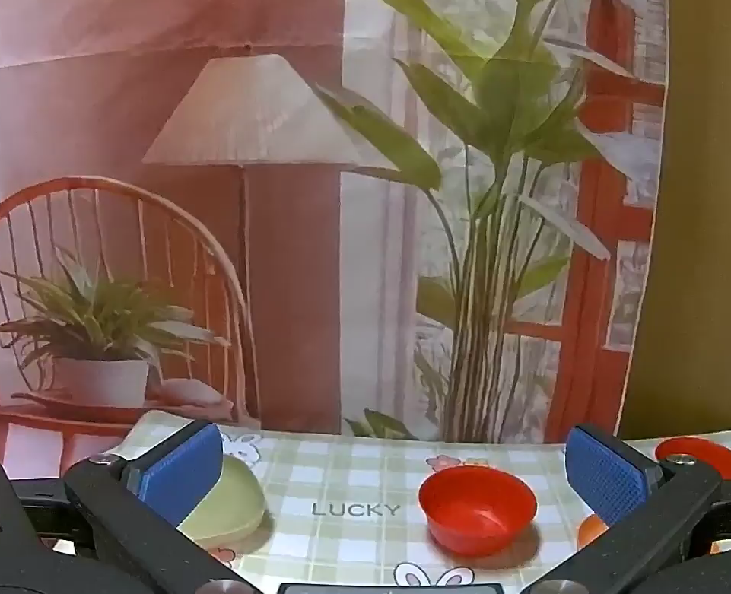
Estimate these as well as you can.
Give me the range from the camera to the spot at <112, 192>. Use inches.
Estimated at 24.7 in.

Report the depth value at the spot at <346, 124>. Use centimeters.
Its depth is about 61.4 cm.

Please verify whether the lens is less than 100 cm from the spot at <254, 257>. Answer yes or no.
Yes

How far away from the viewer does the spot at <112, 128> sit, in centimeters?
Around 59.7 cm.

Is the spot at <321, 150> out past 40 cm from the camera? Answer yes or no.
Yes

